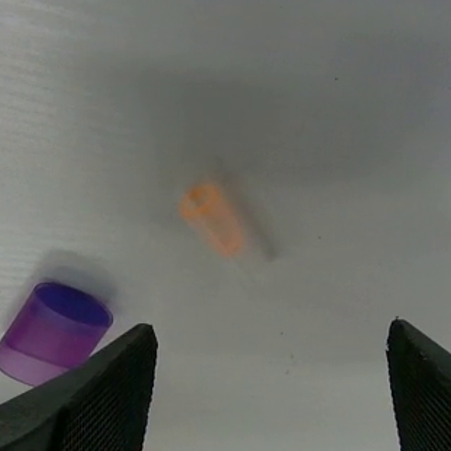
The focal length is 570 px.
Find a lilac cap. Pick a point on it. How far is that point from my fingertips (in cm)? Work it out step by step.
Where the fingertips would meet: pixel (267, 332), depth ≈ 14.9 cm
Lilac cap: pixel (60, 324), depth ≈ 17.0 cm
Ahead = object depth - fingertip depth = 17.0 - 14.9 = 2.1 cm
Right of the fingertips ≈ -6.3 cm
Down from the fingertips ≈ 0.0 cm
Straight-line distance = √(ahead² + right² + down²) = √(2.1² + (-6.3)² + 0.0²) = 6.6 cm
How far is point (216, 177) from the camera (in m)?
0.164
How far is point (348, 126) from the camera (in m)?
0.162
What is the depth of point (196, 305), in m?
0.193
